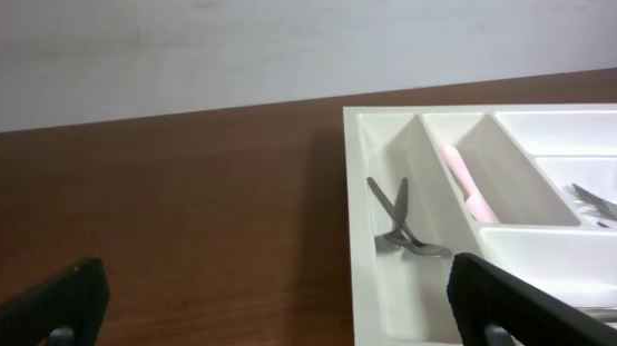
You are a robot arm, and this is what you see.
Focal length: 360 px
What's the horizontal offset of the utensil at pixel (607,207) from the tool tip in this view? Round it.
From here, 0.31m right.
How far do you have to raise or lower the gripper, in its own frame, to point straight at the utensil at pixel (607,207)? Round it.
Go 0.13m down.
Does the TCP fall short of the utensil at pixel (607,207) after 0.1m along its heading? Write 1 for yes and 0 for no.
1
